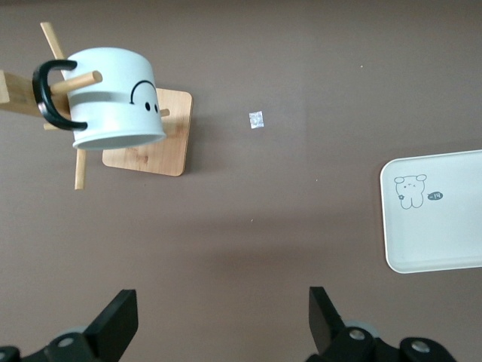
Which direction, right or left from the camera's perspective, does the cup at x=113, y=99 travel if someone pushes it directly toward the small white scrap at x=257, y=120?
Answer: right
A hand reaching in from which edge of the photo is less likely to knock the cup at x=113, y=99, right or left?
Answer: right
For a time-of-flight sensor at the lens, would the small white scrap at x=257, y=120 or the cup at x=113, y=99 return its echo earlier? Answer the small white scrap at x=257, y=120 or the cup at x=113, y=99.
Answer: the cup
